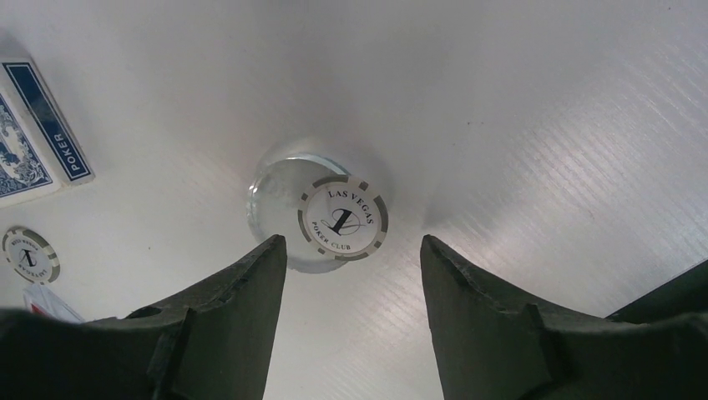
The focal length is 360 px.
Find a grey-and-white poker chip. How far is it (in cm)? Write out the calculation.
Location: (30, 254)
Opposite edges: (7, 232), (54, 279)
Size in the image = sqrt((54 - 7)^2 + (279 - 232)^2) = 66 px
Physical size: about 4.1 cm
Distance = focal length * physical size / size in the image = 360 * 4.1 / 66 = 22.4 cm
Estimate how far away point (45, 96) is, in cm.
17.9
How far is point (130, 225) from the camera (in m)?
0.20
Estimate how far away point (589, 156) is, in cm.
13.6
